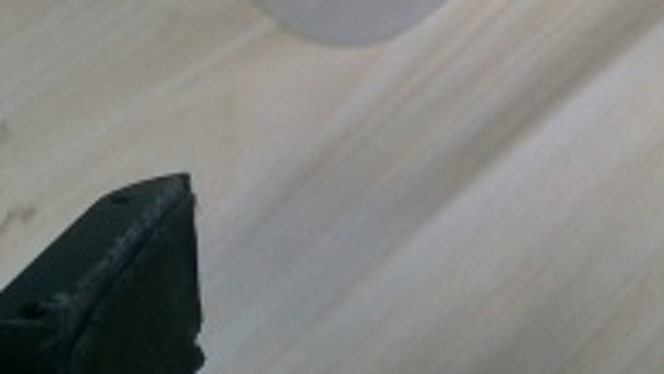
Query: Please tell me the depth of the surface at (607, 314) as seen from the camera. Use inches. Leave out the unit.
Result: 6.5
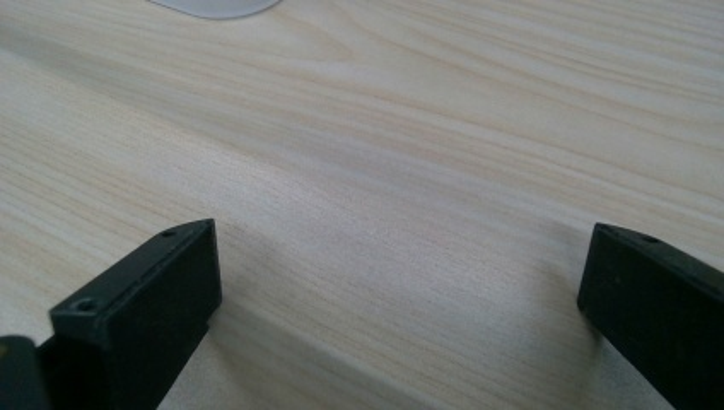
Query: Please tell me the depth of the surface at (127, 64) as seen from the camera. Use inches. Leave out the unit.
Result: 7.2
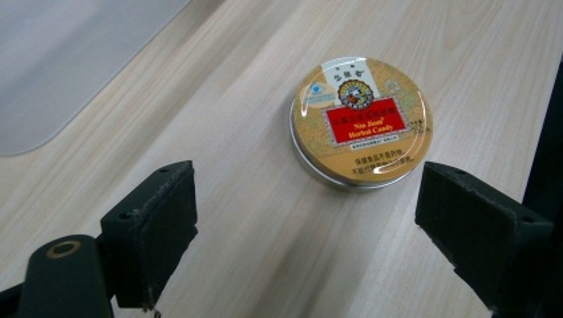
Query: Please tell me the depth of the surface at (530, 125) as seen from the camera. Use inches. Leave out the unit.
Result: 6.8
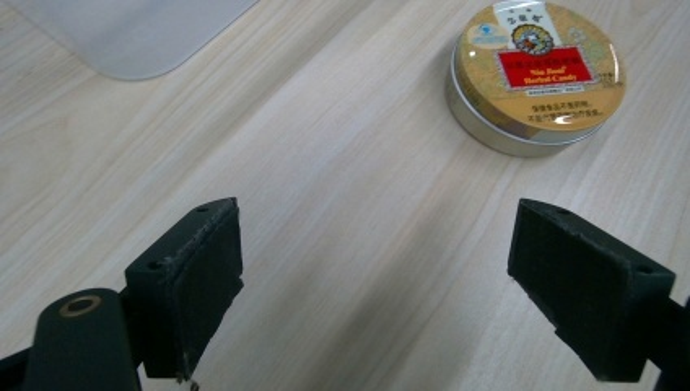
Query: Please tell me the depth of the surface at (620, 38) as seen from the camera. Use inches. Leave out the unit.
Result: 7.3
